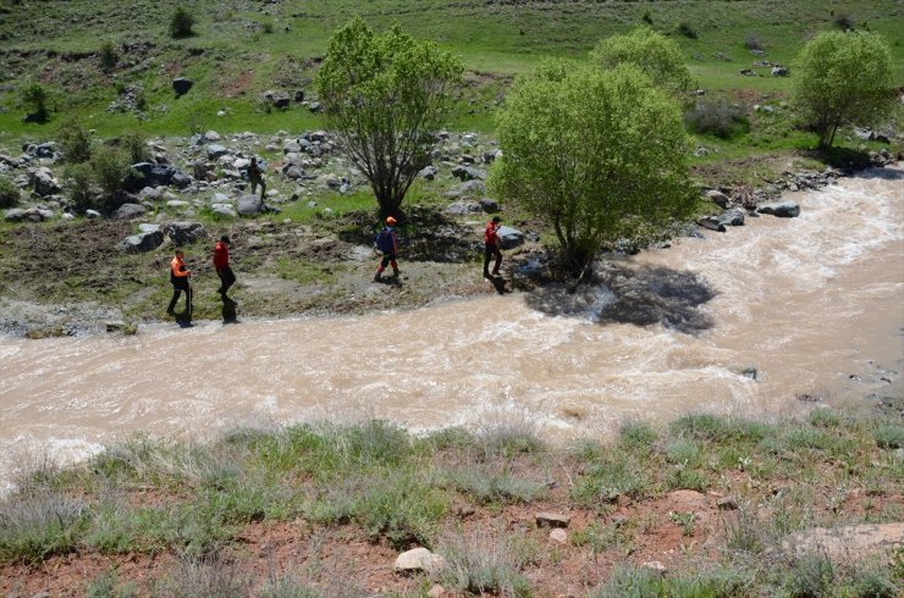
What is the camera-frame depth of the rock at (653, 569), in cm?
769.5
